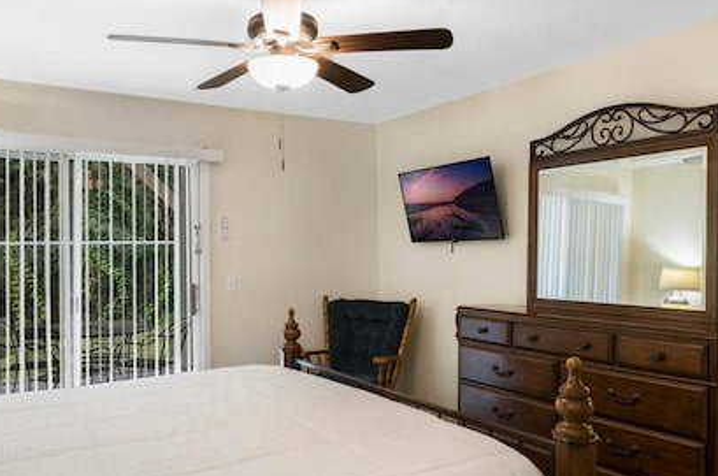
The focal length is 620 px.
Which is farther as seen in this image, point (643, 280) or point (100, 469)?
point (643, 280)

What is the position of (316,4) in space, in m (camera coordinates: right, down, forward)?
(-0.18, -1.00, 2.66)

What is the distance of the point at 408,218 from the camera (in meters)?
4.79

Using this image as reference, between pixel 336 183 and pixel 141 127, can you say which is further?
pixel 336 183

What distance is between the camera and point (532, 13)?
286cm

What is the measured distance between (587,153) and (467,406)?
5.31 feet

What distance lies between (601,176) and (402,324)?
1801 millimetres

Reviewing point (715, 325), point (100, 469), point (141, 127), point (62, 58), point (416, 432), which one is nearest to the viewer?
point (100, 469)

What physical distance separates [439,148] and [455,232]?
69cm

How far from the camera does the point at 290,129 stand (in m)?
4.81

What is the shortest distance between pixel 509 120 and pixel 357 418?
2.53m

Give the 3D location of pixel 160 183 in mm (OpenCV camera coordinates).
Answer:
(-1397, -382, 4309)

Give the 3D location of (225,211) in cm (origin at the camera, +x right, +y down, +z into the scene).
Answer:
(-98, -19, 450)

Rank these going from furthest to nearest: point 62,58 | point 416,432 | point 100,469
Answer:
point 62,58 → point 416,432 → point 100,469

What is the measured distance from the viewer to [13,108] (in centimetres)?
378

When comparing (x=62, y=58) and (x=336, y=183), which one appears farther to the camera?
(x=336, y=183)

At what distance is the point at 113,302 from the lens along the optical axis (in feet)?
13.4

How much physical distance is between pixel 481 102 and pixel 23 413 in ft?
10.9

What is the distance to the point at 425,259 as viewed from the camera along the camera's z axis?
477 cm

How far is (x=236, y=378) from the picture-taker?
291 centimetres

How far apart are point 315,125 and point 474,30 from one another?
2070 millimetres

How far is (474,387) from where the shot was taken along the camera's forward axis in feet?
12.1

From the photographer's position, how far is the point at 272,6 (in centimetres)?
223
